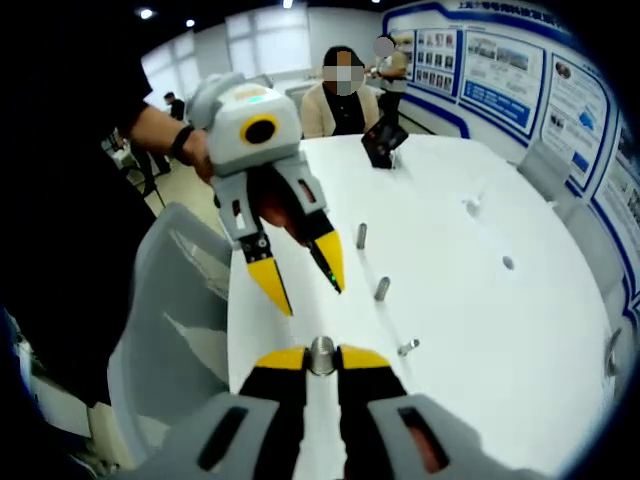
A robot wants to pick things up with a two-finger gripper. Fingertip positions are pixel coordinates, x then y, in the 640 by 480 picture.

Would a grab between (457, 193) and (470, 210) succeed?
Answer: No

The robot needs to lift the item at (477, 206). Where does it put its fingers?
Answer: [[463, 201], [482, 213]]

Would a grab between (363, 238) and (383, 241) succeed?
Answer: No

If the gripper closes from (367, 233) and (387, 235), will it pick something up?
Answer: No

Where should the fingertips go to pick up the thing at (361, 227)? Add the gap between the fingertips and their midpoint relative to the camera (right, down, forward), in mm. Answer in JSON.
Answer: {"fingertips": [[351, 236], [372, 237]], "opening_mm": 38, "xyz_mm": [70, -19, 375]}

